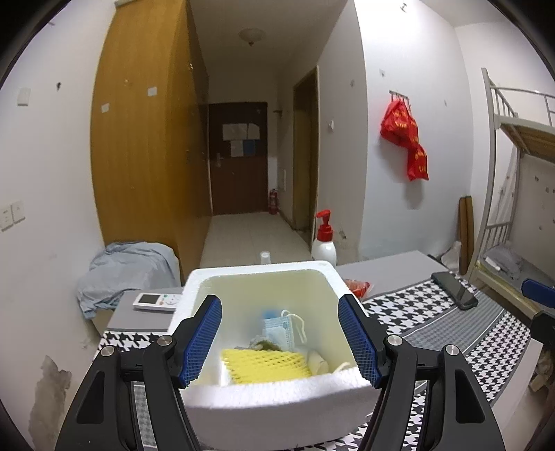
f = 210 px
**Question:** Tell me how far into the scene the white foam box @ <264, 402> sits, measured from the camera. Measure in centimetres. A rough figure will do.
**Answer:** 10 cm

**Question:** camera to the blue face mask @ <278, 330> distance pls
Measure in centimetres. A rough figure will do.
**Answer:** 25 cm

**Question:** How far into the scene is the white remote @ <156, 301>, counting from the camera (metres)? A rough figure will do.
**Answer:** 0.40 m

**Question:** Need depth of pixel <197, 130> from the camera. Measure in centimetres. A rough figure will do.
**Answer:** 220 cm

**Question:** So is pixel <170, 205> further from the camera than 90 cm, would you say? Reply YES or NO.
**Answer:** YES

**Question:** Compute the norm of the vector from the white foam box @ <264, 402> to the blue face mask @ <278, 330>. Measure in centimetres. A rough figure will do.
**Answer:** 15 cm

